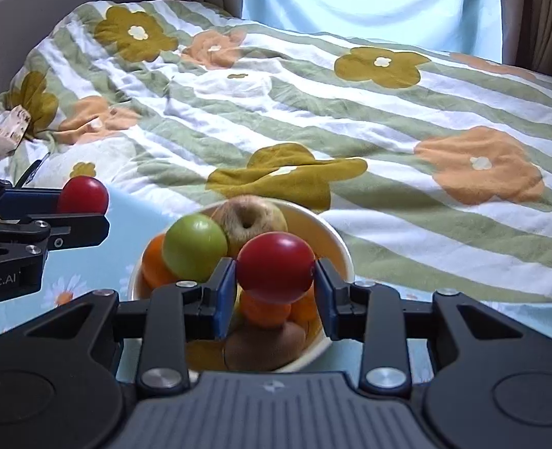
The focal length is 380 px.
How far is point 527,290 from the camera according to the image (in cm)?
48.4

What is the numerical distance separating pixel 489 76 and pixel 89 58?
1.259 meters

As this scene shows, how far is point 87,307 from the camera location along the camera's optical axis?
0.085m

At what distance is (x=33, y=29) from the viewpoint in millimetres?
1070

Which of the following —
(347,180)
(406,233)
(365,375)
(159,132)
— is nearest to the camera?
(365,375)

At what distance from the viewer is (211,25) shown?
4.404 feet

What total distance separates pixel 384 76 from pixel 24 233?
99.3 centimetres

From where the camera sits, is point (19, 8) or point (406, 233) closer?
point (406, 233)

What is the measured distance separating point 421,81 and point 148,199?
29.30 inches

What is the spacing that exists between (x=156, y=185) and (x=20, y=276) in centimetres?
67.0

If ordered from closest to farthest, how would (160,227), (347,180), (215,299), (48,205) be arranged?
(215,299), (48,205), (160,227), (347,180)

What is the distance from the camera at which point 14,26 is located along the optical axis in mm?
1001

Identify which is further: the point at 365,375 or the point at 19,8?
the point at 19,8

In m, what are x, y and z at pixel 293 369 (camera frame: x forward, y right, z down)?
(0.265, 0.013, 0.106)

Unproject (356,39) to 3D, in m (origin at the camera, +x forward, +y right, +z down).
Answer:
(1.141, 0.271, -0.604)

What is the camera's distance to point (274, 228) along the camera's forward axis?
33.1 cm

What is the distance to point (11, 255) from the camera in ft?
0.395

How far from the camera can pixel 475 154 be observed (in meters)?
0.714

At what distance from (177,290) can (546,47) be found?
55.81 inches

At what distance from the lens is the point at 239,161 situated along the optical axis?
805mm

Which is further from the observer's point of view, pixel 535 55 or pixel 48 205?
pixel 535 55

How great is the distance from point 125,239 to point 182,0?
1460 millimetres

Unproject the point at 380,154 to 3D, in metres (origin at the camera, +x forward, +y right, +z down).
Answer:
(0.757, 0.214, -0.141)
